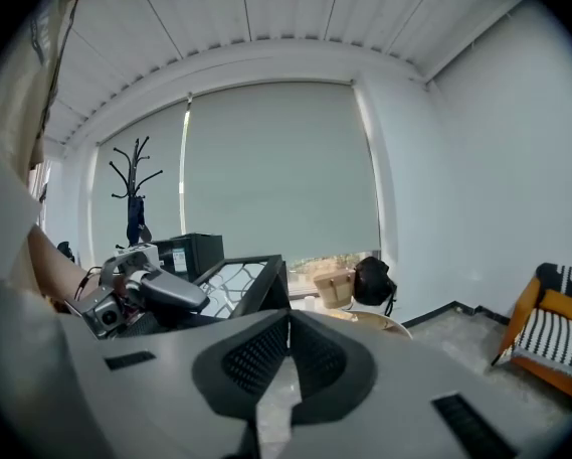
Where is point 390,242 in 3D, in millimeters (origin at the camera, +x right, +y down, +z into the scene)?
(844, 100, 1075)

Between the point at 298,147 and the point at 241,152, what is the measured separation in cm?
46.5

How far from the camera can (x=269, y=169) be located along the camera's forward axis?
3.816 feet

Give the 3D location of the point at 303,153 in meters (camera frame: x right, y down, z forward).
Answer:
(0.137, -0.623, 1.164)

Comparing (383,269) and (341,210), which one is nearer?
(383,269)

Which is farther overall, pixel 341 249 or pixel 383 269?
pixel 341 249

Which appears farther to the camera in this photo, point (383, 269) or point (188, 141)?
point (188, 141)

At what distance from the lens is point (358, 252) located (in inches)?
46.70

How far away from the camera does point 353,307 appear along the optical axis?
3.381 ft

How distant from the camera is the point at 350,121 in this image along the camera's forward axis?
116.6cm

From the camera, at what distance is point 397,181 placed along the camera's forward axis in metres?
0.969

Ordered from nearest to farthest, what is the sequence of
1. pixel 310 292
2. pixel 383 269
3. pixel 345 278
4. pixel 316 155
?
pixel 383 269, pixel 345 278, pixel 316 155, pixel 310 292

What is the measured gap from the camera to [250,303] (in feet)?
0.489

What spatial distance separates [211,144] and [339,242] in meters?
1.366

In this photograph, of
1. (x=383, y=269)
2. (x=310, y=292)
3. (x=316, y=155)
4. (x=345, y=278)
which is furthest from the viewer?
(x=310, y=292)

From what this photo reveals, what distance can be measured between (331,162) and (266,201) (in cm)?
62.2

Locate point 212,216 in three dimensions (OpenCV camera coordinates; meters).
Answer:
(-0.594, -0.102, 1.164)

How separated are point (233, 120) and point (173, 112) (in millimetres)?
746

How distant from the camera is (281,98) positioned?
115.1cm

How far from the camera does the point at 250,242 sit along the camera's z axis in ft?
3.848

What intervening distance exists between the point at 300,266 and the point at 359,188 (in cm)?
87.0

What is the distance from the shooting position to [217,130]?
1.149 meters

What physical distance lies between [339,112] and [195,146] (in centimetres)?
134.3
